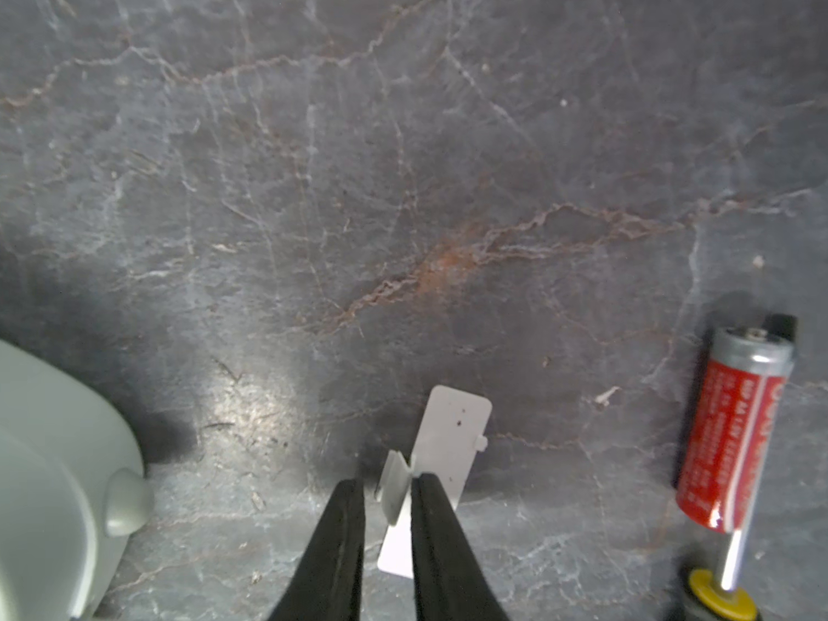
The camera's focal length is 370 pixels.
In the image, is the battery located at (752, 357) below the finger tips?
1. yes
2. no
2
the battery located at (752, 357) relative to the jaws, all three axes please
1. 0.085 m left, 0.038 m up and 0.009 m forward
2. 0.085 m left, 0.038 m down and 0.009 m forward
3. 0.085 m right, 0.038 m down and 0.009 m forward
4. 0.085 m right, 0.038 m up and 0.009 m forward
4
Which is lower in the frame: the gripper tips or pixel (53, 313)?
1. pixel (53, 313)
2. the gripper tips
2
